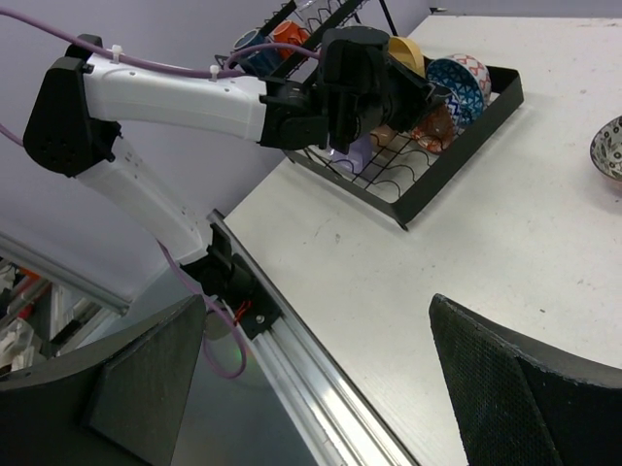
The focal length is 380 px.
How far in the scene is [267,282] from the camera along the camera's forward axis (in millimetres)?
679

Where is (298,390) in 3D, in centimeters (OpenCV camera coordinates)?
(-2.8, 21.0, 52.8)

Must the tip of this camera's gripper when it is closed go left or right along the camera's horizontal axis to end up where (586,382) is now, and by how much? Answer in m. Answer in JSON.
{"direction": "right", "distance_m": 0.045}

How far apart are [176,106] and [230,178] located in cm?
50.2

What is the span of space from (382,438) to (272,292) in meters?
0.303

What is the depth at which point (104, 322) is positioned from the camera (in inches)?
35.15

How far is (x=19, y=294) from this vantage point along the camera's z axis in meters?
1.283

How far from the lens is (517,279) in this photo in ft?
1.506

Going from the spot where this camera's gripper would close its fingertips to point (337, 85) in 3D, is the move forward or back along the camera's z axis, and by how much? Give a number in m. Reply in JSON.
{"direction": "forward", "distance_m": 0.257}

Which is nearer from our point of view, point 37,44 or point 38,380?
point 38,380

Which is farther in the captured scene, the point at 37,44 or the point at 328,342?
the point at 37,44

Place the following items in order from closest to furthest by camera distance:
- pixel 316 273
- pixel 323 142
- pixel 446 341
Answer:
1. pixel 446 341
2. pixel 323 142
3. pixel 316 273

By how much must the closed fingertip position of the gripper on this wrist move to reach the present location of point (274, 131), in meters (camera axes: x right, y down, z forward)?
(-0.048, -0.137, 0.274)

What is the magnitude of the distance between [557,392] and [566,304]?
42.0 centimetres

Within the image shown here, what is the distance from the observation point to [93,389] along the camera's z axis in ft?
0.248

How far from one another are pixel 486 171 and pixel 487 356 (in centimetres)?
53.7

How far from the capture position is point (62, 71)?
35.3 centimetres

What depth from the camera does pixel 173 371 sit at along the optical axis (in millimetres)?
114

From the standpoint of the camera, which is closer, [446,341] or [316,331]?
[446,341]

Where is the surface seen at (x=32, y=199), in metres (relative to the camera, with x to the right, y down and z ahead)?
(-0.533, -0.074, 0.703)

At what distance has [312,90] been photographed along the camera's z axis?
42.6 centimetres

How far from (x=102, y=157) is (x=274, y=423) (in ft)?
1.309

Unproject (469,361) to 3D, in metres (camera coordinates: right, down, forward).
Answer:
(0.043, 0.035, 0.107)

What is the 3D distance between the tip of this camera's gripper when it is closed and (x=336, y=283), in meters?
0.456

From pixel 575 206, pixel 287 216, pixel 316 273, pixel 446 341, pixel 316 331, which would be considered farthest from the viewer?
pixel 287 216

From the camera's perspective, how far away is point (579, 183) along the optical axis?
484 mm

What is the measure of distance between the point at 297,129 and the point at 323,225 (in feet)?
0.944
